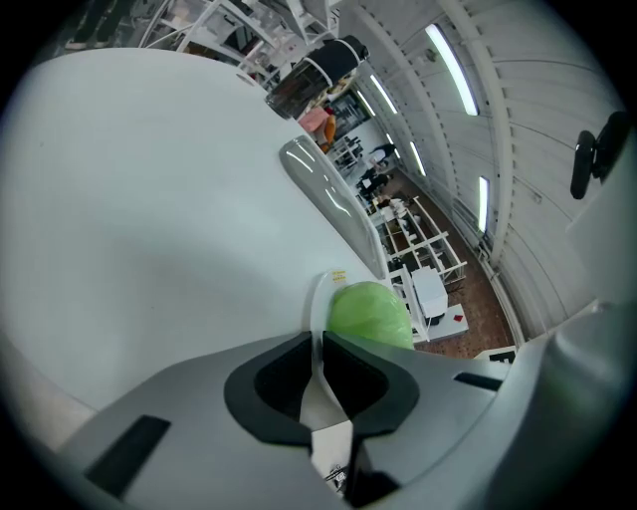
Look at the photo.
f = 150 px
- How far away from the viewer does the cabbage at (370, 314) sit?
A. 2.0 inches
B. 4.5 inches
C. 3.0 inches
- B.
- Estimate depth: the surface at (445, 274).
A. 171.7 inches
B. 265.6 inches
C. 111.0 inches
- C.
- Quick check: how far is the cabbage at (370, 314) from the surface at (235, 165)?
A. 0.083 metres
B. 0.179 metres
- B.
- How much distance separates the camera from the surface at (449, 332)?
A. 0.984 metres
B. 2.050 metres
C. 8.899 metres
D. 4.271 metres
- B.
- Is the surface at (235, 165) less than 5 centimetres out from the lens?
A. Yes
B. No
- B.
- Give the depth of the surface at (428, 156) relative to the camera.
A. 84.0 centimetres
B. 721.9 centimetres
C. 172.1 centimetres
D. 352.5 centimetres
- D.
